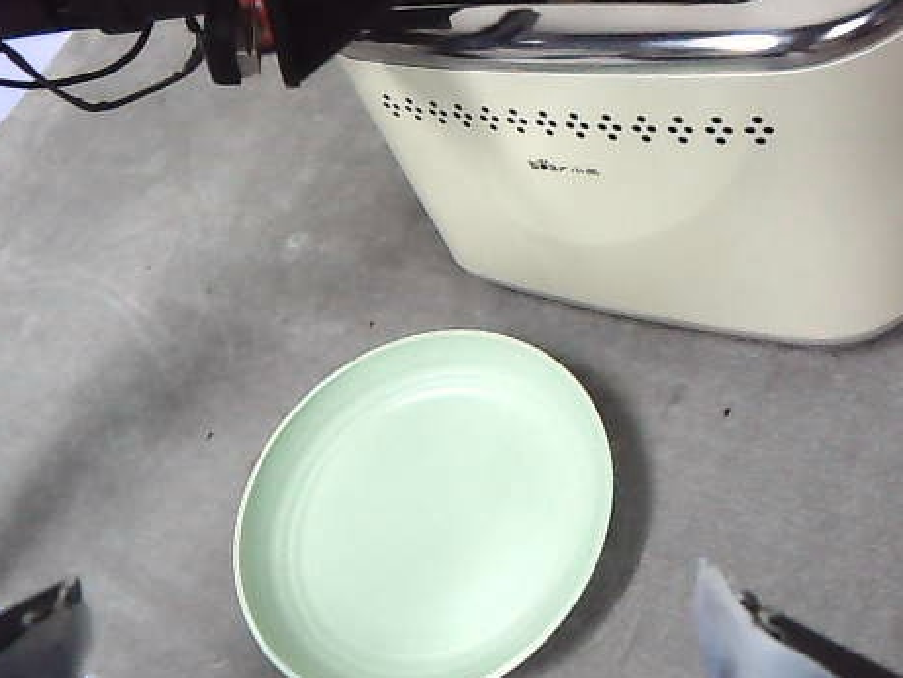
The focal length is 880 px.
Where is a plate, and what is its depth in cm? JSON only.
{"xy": [426, 516], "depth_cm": 44.1}
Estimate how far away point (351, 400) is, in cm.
48.6
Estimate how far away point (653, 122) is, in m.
0.311
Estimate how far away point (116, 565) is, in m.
0.525
